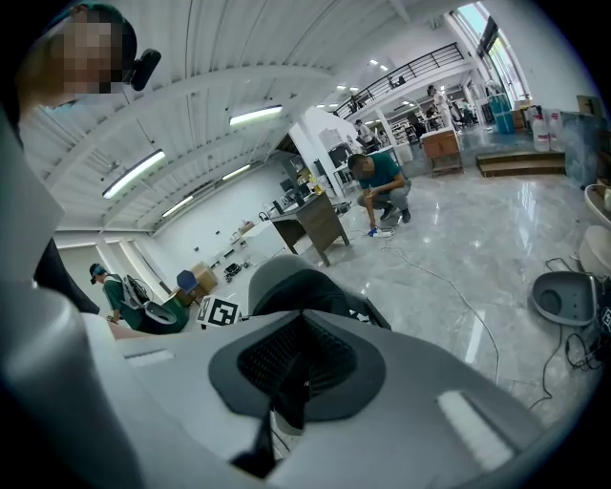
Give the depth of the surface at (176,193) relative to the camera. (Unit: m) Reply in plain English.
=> The surface at (176,193) sits 3.514 m from the camera.
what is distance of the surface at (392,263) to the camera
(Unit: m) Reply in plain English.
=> The z-distance from the camera to the surface at (392,263) is 1.189 m.
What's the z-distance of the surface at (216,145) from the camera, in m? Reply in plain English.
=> Along the camera's viewing axis, the surface at (216,145) is 2.744 m out.
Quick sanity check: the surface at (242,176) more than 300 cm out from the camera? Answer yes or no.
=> yes
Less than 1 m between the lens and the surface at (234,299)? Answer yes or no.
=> no
